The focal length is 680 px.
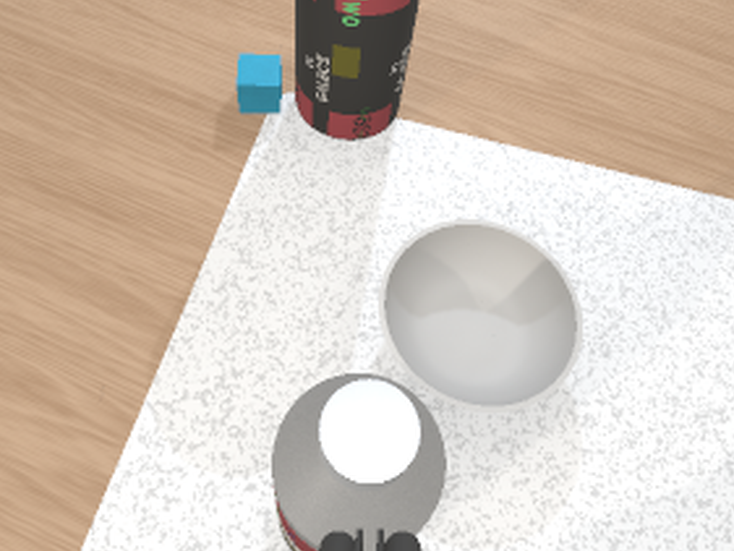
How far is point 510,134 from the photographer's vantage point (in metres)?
0.428

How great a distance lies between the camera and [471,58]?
1.493ft

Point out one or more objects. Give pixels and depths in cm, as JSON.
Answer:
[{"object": "bottle", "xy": [361, 458], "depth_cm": 20.4}, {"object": "block", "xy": [259, 84], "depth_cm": 39.4}, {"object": "can", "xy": [353, 19], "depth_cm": 32.1}, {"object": "bowl", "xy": [479, 317], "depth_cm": 36.3}]

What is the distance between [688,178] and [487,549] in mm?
260

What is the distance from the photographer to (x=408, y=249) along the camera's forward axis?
34.9 centimetres

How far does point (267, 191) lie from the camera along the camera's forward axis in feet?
1.285

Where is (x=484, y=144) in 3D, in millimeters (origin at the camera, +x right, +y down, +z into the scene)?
(75, -84, 421)

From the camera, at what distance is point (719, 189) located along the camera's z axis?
1.385ft

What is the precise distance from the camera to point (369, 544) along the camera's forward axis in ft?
0.746

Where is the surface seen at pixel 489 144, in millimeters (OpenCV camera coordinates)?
(78, -84, 421)

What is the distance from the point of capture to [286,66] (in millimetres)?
437

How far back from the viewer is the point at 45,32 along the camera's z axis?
432mm
